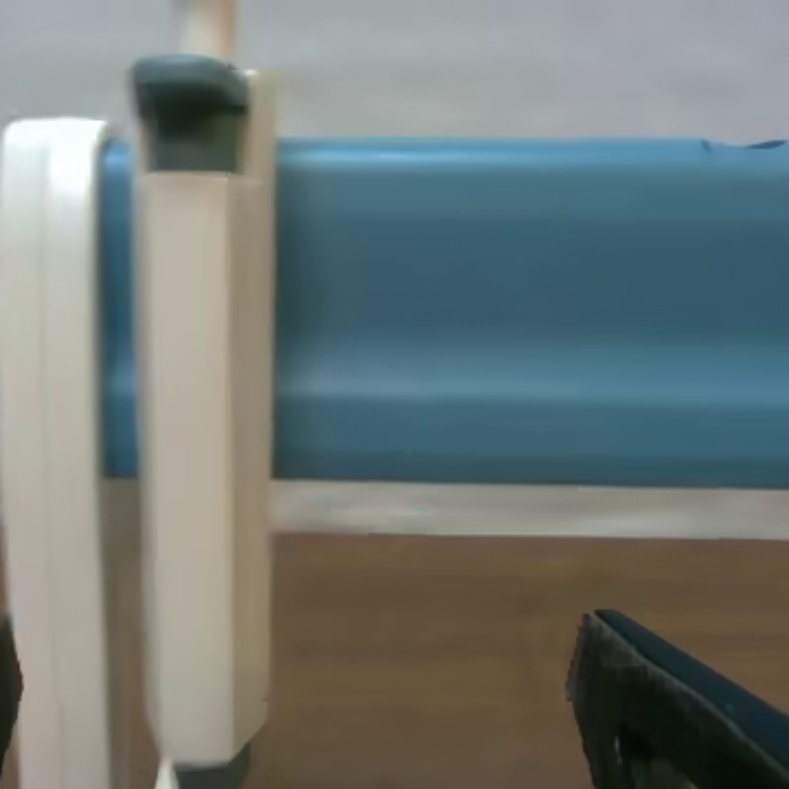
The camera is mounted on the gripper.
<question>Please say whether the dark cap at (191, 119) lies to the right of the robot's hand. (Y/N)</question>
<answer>N</answer>
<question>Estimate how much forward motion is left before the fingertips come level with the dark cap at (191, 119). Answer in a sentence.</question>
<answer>The dark cap at (191, 119) lies ahead of the gripper tips, along the gripper axis, by 5.5 cm.</answer>
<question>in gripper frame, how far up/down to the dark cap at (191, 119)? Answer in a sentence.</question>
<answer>In the tool frame, the vertical correction needed to align with the dark cap at (191, 119) is 5.8 cm up.</answer>
